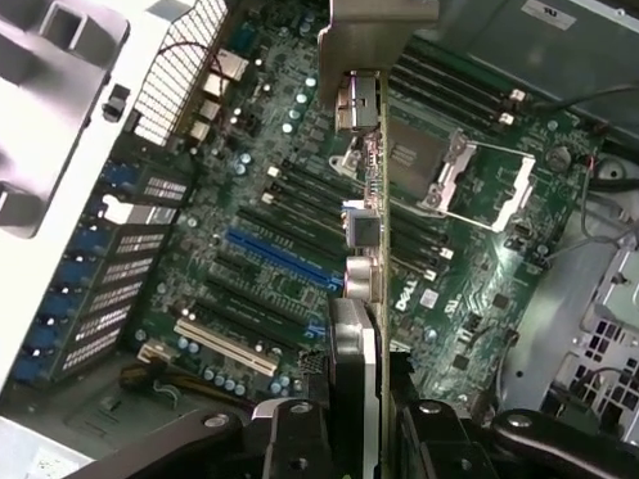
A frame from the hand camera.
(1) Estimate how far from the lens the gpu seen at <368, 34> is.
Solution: About 4.6 inches.
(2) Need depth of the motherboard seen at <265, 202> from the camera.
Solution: 15.5 inches, roughly.
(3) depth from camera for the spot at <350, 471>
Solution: It's about 4.9 inches away.
